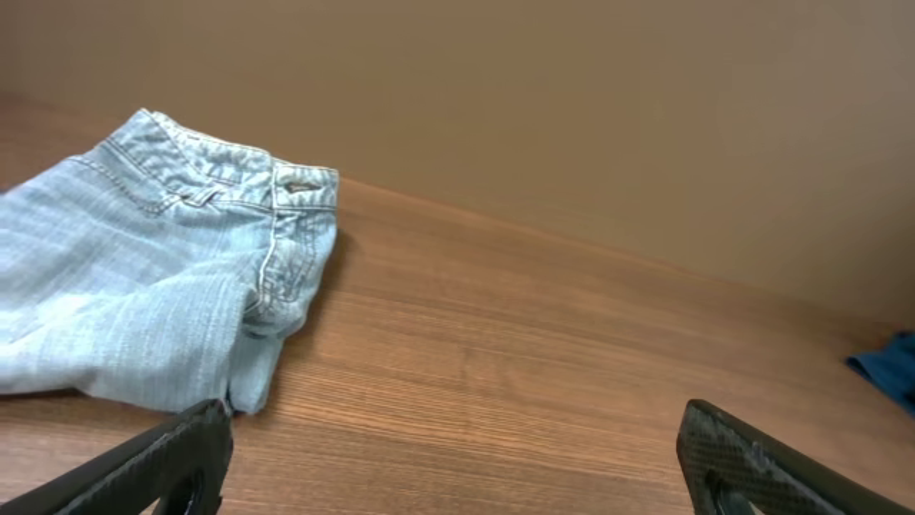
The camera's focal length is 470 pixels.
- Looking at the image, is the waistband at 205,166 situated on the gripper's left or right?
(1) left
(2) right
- 1
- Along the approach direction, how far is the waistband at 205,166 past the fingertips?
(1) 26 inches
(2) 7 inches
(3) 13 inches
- 3
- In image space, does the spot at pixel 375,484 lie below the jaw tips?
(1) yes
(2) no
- 1
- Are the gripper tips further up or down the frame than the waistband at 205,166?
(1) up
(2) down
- 2
